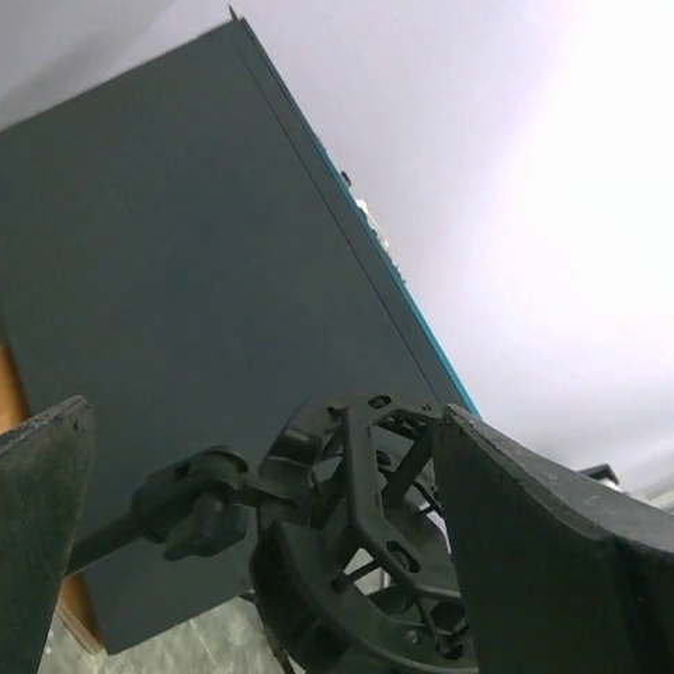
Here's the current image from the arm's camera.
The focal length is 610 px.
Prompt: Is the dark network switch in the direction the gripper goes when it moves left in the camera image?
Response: yes

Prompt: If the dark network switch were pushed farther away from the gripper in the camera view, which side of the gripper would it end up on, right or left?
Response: left

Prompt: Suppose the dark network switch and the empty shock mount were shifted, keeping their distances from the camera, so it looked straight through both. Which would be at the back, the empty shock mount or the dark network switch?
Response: the dark network switch

